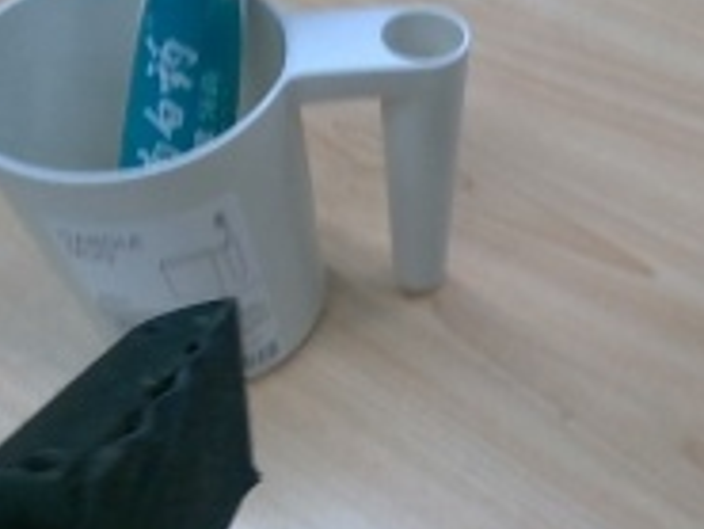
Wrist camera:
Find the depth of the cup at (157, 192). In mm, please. 183
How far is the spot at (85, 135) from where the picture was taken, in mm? 238
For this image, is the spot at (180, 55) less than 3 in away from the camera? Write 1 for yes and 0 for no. 0
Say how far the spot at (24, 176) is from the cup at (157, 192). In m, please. 0.026
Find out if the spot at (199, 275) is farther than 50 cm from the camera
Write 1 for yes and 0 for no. 0
